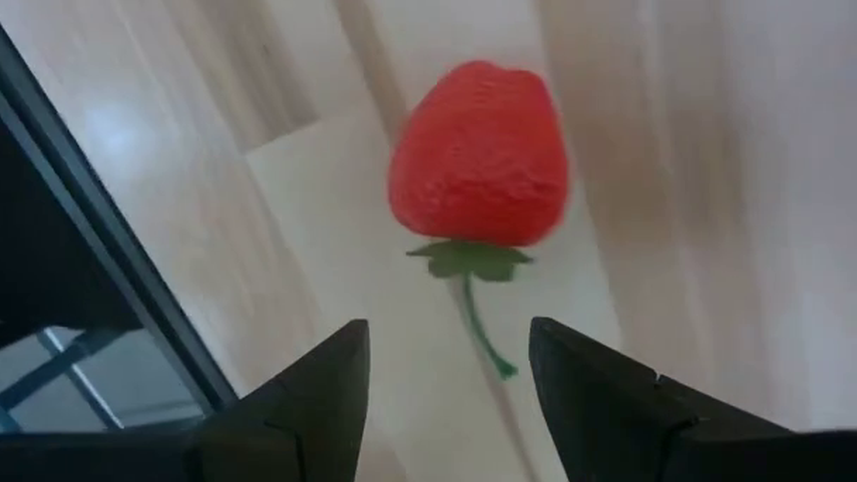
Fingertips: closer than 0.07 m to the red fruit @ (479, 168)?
yes
